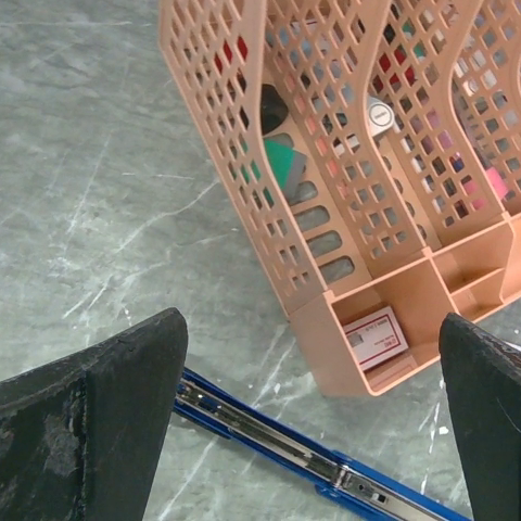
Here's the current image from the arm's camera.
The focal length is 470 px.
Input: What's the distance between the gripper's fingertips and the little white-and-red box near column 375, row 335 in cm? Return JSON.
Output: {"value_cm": 22.5}
